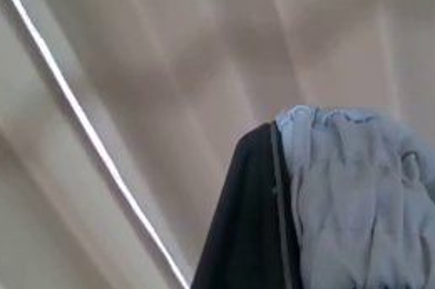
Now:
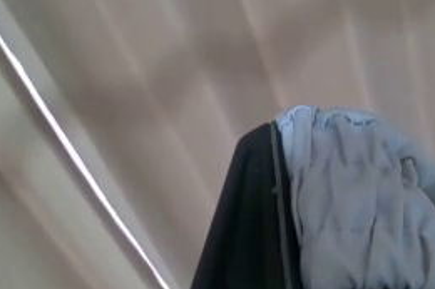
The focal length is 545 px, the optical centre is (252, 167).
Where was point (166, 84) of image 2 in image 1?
[190, 70]
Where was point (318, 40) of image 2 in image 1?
[347, 32]
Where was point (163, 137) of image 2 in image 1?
[184, 123]
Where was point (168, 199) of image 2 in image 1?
[185, 185]
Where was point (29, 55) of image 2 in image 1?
[54, 35]
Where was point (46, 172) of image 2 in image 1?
[65, 153]
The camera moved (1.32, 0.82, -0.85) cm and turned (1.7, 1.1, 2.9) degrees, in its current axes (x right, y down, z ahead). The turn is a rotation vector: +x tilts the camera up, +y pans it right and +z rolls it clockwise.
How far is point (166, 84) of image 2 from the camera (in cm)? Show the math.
In image 1: (190, 70)
Lens distortion: small
With the camera's turn undone = (190, 70) rotated by (-1.7, -1.1, -2.9) degrees = (175, 90)
Parallax in x = 175 - 166 = 9 px, too small to triangulate
Depth by eye ≈ 66.5 cm
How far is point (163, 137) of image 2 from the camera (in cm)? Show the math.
In image 1: (184, 123)
Lens distortion: small
With the camera's turn undone = (184, 123) rotated by (-1.7, -1.1, -2.9) degrees = (172, 143)
Parallax in x = 172 - 163 = 9 px, too small to triangulate
Depth by eye ≈ 71.1 cm
